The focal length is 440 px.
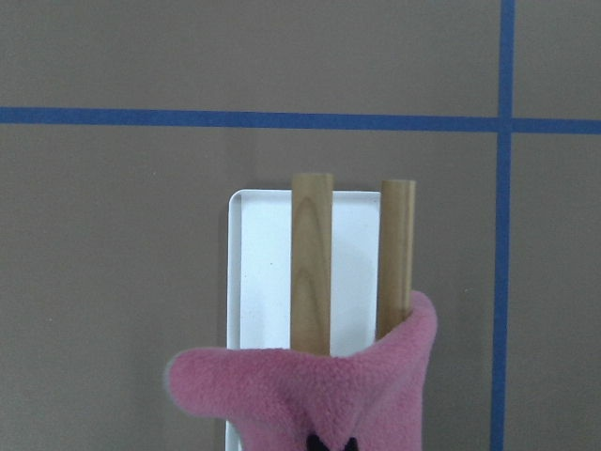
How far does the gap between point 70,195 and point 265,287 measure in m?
0.135

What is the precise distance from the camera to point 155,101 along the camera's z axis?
0.276 meters

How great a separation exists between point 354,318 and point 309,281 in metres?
0.136

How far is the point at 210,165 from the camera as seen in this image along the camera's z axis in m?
0.281

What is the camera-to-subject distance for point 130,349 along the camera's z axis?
11.07 inches

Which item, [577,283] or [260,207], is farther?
[577,283]

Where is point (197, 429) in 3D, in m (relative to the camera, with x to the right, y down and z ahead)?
(-0.068, 0.133, 0.288)

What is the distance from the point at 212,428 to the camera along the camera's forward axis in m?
0.288

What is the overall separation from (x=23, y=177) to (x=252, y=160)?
14.2 centimetres

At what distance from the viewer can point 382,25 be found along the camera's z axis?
288 millimetres

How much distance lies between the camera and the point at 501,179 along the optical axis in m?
0.301

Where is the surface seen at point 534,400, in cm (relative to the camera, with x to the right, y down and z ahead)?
(16.7, 12.3, 31.1)

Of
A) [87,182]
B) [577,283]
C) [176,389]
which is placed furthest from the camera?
[577,283]

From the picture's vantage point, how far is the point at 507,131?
0.300 metres

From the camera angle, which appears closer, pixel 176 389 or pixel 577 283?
pixel 176 389

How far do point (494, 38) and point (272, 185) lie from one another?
181 mm

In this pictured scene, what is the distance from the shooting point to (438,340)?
0.302m

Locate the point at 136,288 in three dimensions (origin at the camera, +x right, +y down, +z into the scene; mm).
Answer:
(-105, 39, 280)

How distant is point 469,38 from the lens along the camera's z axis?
0.295 metres

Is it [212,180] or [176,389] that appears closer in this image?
[176,389]

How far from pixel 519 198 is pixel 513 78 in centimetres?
8.3

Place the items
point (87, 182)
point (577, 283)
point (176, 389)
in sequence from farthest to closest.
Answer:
1. point (577, 283)
2. point (87, 182)
3. point (176, 389)

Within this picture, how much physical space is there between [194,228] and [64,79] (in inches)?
4.79
